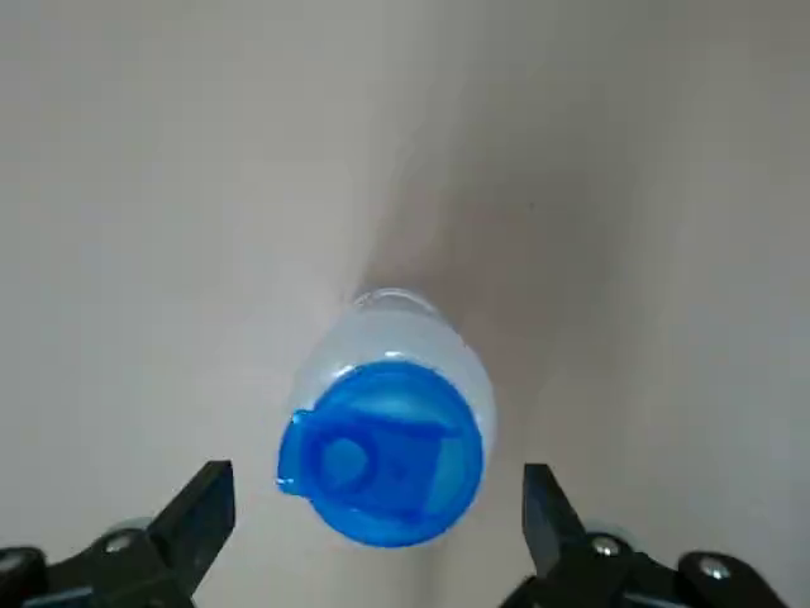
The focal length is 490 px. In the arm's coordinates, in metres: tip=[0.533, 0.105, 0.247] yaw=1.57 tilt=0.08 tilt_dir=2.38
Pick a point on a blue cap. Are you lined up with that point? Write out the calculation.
Blue cap: at (381, 454)
Going straight down, the gripper lands at: (381, 458)
Error right in the picture ≈ 0.000 m
Error up in the picture ≈ 0.002 m
Picture right, in the arm's axes = (cos(yaw), sin(yaw)) = (cos(1.57), sin(1.57)) = (0.001, 1.000)
Picture up, in the arm's axes = (-sin(yaw), cos(yaw)) = (-1.000, 0.001)
Move = error right × picture right + error up × picture up = 0.000 × (0.001, 1.000) + 0.002 × (-1.000, 0.001) = (-0.002, 0.000) m
Target = tip + move = (0.533, 0.105) + (-0.002, 0.000) = (0.531, 0.105) m
Distance to move = √((-0.002)² + 0.000²) = 0.002 m
Lined up (within 0.02 m)? 0.002 < 0.02, so yes
